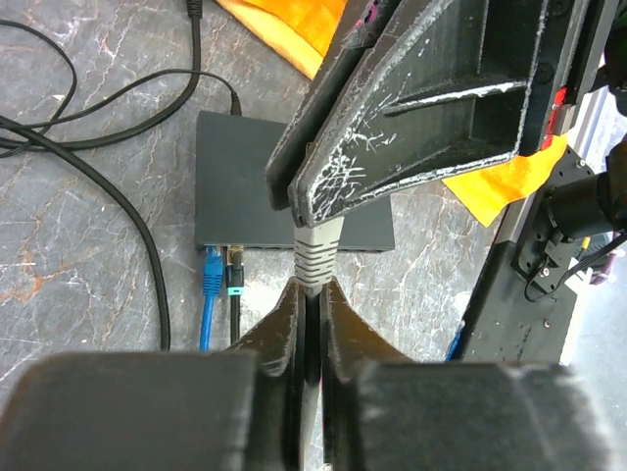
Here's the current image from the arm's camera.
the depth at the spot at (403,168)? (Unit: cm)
11.8 centimeters.
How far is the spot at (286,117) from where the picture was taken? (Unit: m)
0.333 meters.
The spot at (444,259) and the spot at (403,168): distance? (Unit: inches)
10.8 inches.
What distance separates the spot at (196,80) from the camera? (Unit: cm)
30.3 centimeters.
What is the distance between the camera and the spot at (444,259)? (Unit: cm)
37.1 centimeters.
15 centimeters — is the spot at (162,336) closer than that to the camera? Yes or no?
No.
